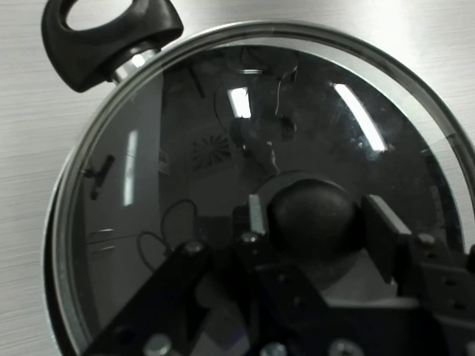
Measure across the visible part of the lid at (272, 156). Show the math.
True size ≈ 23.2 cm
Endpoints: (55, 213), (449, 111)
Apparent size = √((449 - 55)² + (213 - 111)²) = 407 px
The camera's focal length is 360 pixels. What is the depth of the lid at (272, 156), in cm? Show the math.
Distance = focal length × true size / apparent size = 360 × 23.2 / 407 = 20.5 cm
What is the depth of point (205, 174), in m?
0.214
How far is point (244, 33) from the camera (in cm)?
22.1
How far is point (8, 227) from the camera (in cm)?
26.5
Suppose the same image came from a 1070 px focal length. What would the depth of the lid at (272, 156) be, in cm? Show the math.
Distance = focal length × true size / apparent size = 1070 × 23.2 / 407 = 61.0 cm
